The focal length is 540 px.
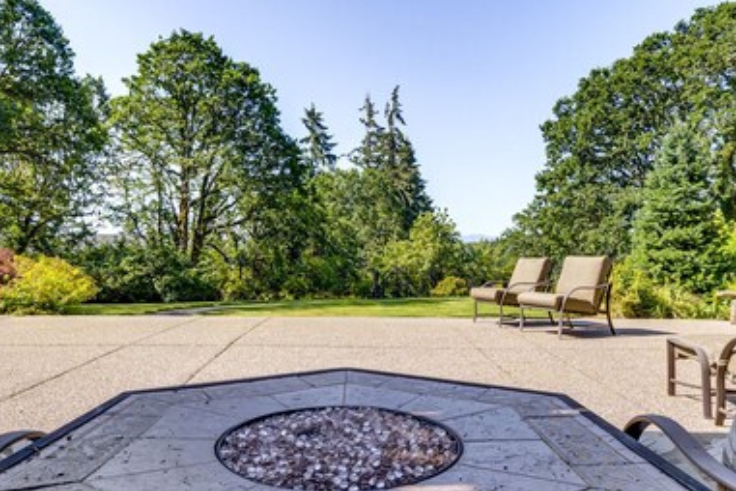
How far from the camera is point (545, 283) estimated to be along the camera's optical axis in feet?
24.5

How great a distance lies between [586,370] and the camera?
4.71 m

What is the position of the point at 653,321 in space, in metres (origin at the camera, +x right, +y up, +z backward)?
(4.30, -1.13, -8.39)

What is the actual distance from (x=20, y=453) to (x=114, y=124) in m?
13.1

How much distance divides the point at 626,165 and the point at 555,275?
5.23 meters

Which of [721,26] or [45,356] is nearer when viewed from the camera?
[45,356]

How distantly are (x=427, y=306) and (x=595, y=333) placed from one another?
4321 mm

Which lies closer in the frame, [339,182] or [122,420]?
[122,420]

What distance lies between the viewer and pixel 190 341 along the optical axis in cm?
605

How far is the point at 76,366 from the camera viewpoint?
4.62m

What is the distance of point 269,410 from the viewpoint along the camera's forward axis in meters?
2.02

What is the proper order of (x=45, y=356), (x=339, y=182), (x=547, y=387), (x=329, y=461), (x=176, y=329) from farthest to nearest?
(x=339, y=182), (x=176, y=329), (x=45, y=356), (x=547, y=387), (x=329, y=461)

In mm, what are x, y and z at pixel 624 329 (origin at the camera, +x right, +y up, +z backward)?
(3322, -1077, -7215)

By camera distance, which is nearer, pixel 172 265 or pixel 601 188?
pixel 172 265

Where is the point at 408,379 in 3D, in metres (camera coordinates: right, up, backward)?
(0.18, -0.61, -2.51)

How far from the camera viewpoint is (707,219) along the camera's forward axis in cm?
1130

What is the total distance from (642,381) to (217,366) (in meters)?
3.46

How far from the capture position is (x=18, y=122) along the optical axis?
937 cm

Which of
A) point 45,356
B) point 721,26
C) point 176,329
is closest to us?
point 45,356

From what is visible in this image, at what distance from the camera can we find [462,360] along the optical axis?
5.05 m

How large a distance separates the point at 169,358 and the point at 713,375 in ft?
14.3

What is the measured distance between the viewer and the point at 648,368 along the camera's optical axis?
15.8ft

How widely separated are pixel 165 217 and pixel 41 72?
14.6ft
